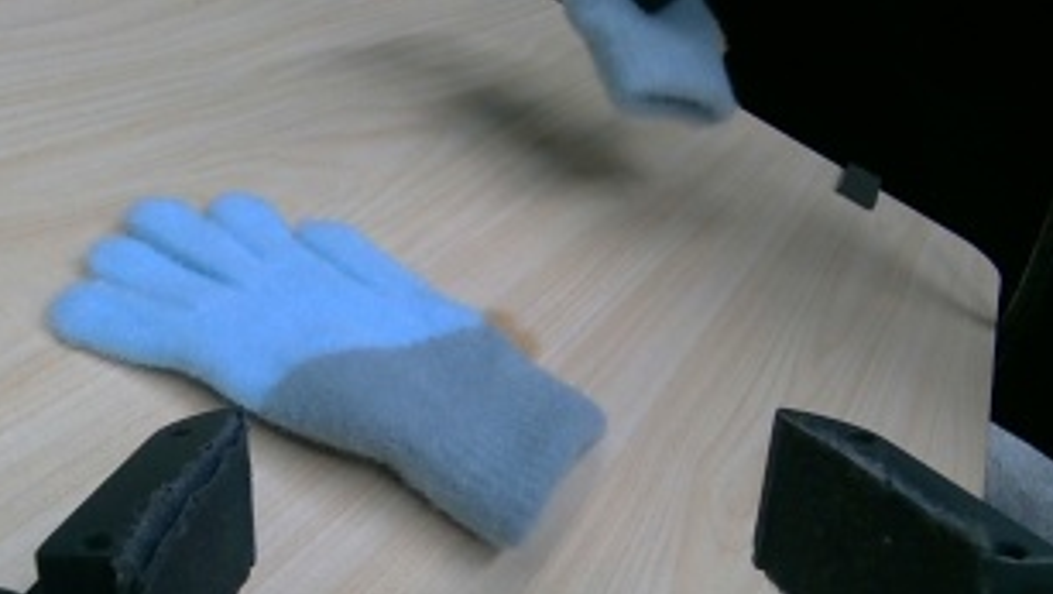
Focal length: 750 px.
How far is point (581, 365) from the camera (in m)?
0.223
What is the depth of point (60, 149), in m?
0.216
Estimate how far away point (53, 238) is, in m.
0.191
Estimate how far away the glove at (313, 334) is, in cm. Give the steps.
Physical span ≈ 12.9 cm
Edge pixels: (110, 238), (575, 459)
Span in pixels = √((575 - 110)² + (459 - 238)²) = 515 px
Distance from the camera = focal length × physical span / span in pixels = 750 × 12.9 / 515 = 18.8 cm
